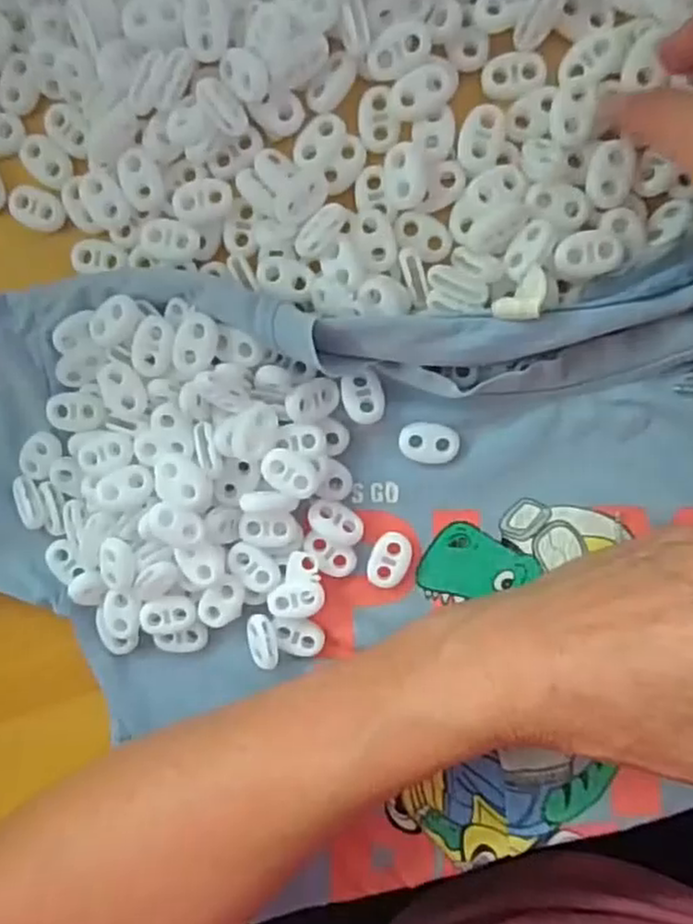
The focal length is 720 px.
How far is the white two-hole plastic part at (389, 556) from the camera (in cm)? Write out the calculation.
Edge pixels: (389, 531), (389, 588)
Real span ≈ 2.3 cm
Span in the image = 588 - 531 = 57 px
Distance = focal length × real span / span in the image = 720 × 2.3 / 57 = 29.1 cm
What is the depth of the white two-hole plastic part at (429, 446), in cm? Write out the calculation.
Edge pixels: (398, 444), (460, 444)
Real span ≈ 2.4 cm
Span in the image = 460 - 398 = 62 px
Distance = focal length × real span / span in the image = 720 × 2.4 / 62 = 27.9 cm
